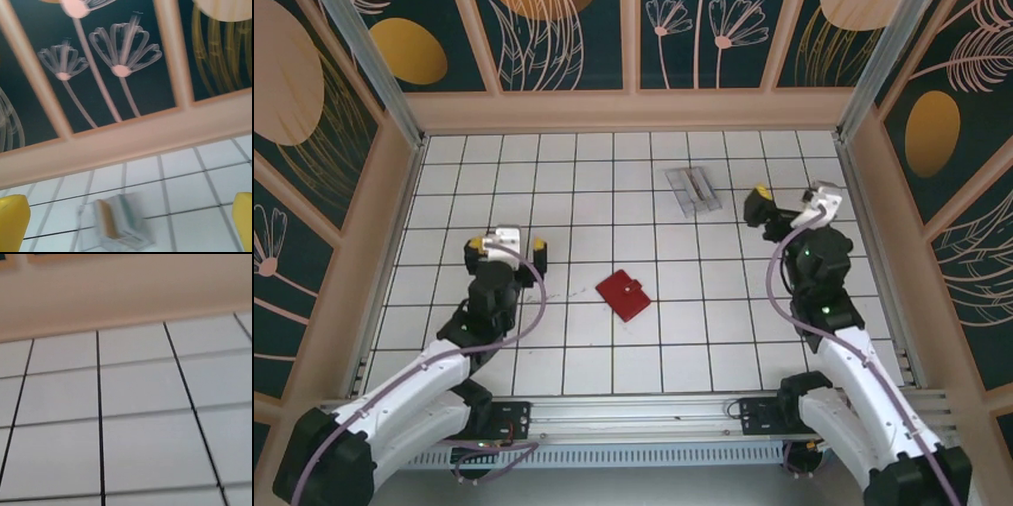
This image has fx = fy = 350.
* **the back wall at (84, 291) observed depth (m):** 0.542
* **the surface at (98, 468)-the surface at (118, 263) closer to camera:** surface at (98, 468)
* **distance camera to the surface at (218, 468) (m):** 0.317
* **deeper object, the surface at (143, 266) vs the surface at (115, 479):** surface at (143, 266)
* **depth of the surface at (76, 502) (m):** 0.294
